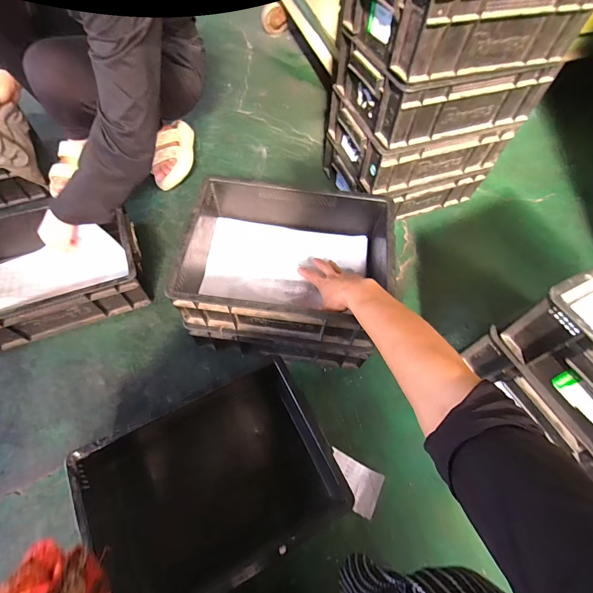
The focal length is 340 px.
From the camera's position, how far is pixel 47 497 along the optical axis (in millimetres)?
554

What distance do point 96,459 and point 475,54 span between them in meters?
0.89

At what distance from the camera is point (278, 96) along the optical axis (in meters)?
1.10

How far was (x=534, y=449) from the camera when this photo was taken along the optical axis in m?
0.23

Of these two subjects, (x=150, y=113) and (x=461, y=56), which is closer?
(x=461, y=56)

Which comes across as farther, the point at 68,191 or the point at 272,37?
the point at 272,37

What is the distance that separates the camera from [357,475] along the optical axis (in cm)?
58.8

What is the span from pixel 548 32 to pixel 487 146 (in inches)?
8.47

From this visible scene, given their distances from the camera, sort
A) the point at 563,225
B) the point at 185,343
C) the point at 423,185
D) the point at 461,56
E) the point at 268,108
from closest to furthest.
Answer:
the point at 461,56 → the point at 185,343 → the point at 423,185 → the point at 563,225 → the point at 268,108

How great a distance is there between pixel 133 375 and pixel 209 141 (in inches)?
27.61

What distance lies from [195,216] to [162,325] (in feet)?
0.88

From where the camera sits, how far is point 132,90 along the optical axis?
1.804ft

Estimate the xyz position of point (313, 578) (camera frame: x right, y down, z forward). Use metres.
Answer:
(0.026, 0.434, 0.521)

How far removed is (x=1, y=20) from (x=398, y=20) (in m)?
0.63

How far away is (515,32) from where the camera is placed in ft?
1.75

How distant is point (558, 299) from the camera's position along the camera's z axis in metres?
0.38

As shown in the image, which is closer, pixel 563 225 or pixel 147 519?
pixel 147 519

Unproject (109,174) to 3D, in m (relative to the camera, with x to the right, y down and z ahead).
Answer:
(-0.338, -0.221, 0.613)

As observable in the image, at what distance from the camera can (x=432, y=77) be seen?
1.770 ft

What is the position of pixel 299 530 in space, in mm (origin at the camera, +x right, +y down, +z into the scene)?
(5, 378, 547)

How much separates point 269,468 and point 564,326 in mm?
484

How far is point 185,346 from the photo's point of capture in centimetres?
68.2

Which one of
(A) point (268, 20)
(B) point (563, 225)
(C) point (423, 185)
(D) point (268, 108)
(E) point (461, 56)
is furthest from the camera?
(A) point (268, 20)
